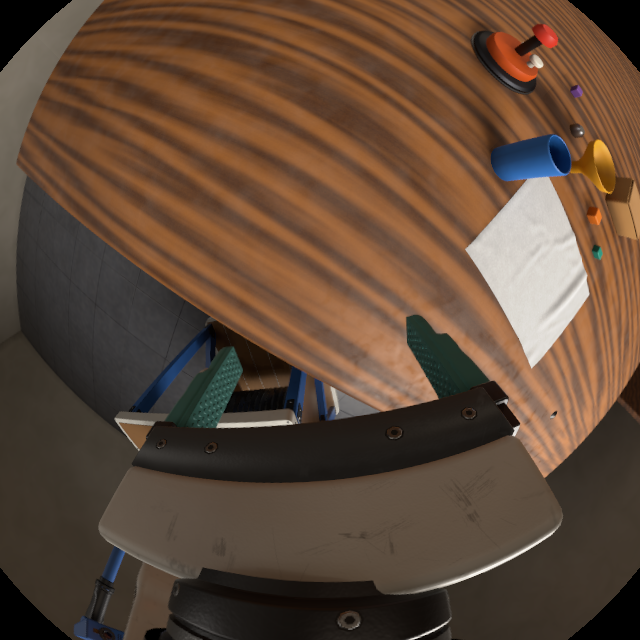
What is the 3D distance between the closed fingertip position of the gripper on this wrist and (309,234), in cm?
21.8

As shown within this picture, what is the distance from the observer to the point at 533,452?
0.567 m

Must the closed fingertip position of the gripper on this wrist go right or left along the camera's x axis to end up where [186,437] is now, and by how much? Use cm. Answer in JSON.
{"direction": "left", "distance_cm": 4.2}

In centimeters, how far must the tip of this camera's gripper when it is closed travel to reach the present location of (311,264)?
21.1

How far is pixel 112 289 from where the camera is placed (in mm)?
1176

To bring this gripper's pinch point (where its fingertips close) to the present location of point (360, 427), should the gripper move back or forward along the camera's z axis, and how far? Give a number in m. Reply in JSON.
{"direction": "back", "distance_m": 0.094}

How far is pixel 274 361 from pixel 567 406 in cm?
125.9

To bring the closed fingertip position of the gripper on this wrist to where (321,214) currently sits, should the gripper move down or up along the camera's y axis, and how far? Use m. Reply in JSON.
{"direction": "up", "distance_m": 0.160}

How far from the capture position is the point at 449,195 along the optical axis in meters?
0.291

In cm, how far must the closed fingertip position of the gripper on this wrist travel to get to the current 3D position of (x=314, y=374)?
27.3

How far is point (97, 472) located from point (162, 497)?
2.785 meters

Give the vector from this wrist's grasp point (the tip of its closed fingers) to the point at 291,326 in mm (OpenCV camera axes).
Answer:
(-44, -6, 226)

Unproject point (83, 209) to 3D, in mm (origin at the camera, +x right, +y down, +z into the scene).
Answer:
(-478, -223, 289)

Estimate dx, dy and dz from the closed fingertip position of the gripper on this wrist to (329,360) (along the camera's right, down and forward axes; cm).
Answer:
(1.6, 5.1, 24.9)

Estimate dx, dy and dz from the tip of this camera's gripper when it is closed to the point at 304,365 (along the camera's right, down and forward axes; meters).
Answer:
(-0.026, 0.060, 0.254)

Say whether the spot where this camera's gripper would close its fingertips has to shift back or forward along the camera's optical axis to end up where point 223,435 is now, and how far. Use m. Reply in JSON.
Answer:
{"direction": "back", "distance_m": 0.089}

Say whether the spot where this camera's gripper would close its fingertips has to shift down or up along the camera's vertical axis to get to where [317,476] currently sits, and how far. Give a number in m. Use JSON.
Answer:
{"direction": "down", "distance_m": 0.019}

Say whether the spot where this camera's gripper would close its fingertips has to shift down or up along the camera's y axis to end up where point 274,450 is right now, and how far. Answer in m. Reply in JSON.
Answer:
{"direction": "down", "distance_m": 0.017}

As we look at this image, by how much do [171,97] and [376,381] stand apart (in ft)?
2.020

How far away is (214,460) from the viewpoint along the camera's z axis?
0.054 meters
